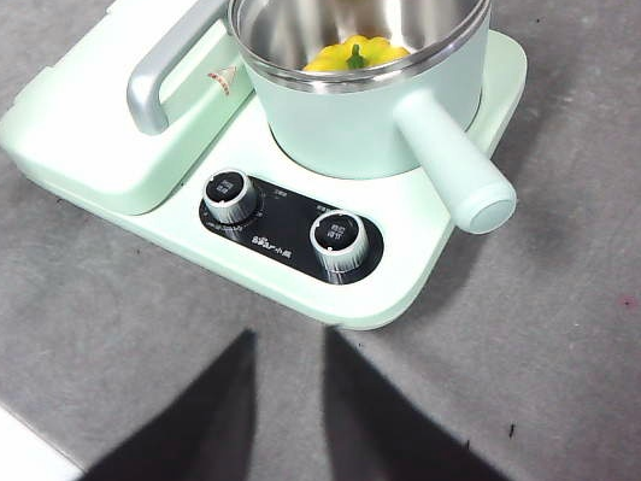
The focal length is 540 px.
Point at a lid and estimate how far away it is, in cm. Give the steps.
Position in the image: (430, 0)
Edges: (229, 10), (488, 10)
Size in the image = 488 - 229 = 259 px
True size ≈ 15.2 cm
Depth = focal length * true size / size in the image = 540 * 15.2 / 259 = 31.7 cm
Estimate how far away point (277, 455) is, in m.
0.327
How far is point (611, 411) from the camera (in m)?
0.299
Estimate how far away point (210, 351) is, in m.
0.376
